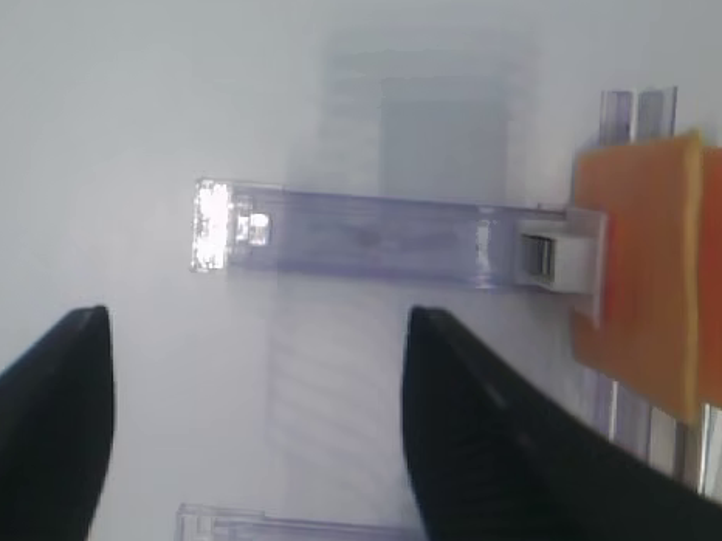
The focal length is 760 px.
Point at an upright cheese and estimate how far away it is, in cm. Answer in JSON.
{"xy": [656, 273], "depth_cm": 23.6}
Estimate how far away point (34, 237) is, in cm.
32.4
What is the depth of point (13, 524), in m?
0.075
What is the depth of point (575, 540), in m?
0.062
